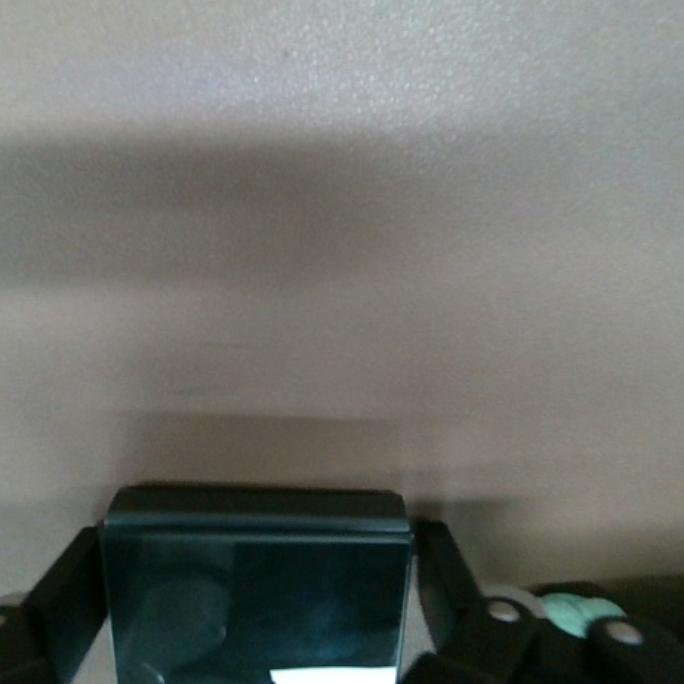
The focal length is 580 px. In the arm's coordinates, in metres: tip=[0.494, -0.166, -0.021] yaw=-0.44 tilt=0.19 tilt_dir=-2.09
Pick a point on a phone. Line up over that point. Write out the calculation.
Phone: at (255, 588)
Where the gripper would land: (265, 539)
Error right in the image ≈ 0.000 m
Error up in the image ≈ 0.010 m (as if seen from straight overhead; perspective puts the point's pixel below the landing spot)
Image right, in the arm's axes = (cos(yaw), sin(yaw)) = (cos(-0.44), sin(-0.44)) = (0.905, -0.426)
Image up, in the arm's axes = (-sin(yaw), cos(yaw)) = (0.426, 0.905)
Move = error right * image right + error up * image up = 0.000 * (0.905, -0.426) + 0.010 * (0.426, 0.905) = (0.004, 0.009) m
New position = tip + move = (0.494, -0.166) + (0.004, 0.009) = (0.498, -0.157) m
Length of the move = sqrt(0.004^2 + 0.009^2) = 0.010 m
Lined up before moving (within 0.02 m)? 0.010 < 0.02, so yes
